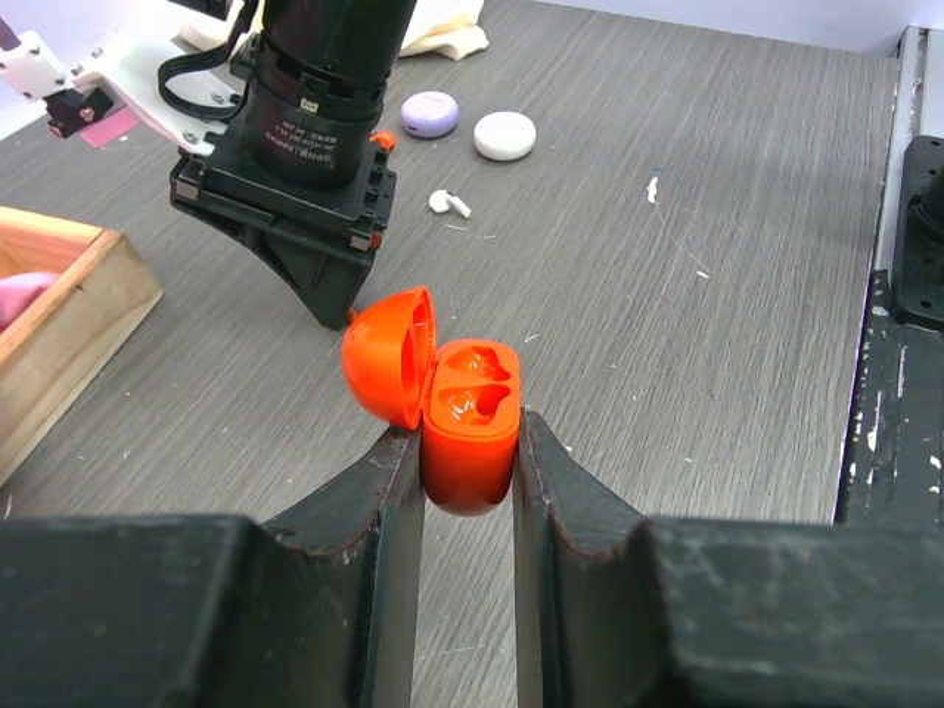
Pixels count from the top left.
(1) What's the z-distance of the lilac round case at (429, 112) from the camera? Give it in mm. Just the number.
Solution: 472
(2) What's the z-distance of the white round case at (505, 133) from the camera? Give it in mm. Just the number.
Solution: 452
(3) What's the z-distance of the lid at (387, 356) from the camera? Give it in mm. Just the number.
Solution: 113
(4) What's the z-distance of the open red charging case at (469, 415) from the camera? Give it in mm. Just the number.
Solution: 124
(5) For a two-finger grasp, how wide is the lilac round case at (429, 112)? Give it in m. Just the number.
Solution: 0.049
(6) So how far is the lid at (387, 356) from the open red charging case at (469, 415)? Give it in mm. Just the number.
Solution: 23
